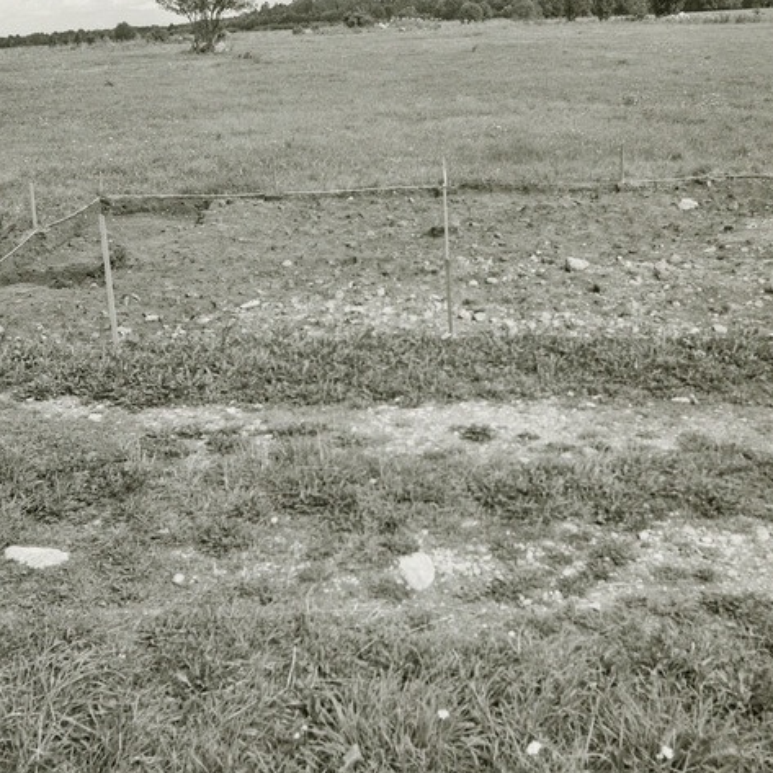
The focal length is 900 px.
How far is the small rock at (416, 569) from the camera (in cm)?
488.7
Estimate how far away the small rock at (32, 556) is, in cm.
507.0
